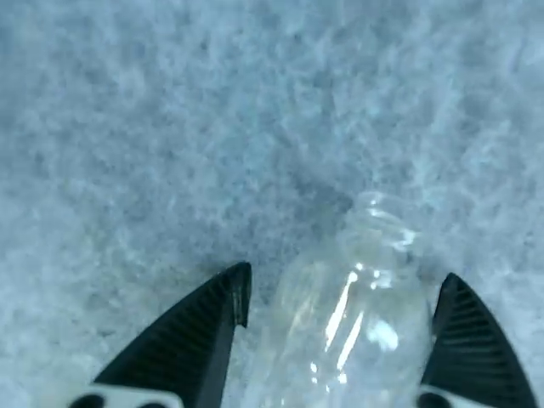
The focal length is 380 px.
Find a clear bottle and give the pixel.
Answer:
[349, 314]

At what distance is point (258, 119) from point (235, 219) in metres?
0.030

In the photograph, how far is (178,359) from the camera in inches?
3.43

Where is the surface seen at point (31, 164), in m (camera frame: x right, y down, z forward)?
(-0.070, -0.011, 0.108)

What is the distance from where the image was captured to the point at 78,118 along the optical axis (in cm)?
10.2

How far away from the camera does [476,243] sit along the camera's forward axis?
4.47 inches

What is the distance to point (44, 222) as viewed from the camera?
0.378 ft

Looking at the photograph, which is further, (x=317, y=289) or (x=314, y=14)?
(x=317, y=289)

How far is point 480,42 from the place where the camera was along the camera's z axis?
9.1cm

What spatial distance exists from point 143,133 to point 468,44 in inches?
3.33

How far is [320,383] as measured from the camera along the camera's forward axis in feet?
0.414

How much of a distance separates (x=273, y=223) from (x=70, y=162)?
0.059 metres

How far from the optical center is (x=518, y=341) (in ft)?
0.421

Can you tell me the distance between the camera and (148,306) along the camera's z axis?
5.02 inches

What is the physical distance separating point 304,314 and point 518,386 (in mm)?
58

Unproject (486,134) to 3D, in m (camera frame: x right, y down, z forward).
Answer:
(0.053, -0.018, 0.100)

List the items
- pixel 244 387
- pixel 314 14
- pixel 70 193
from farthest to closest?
pixel 244 387
pixel 70 193
pixel 314 14

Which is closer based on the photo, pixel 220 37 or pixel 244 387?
pixel 220 37
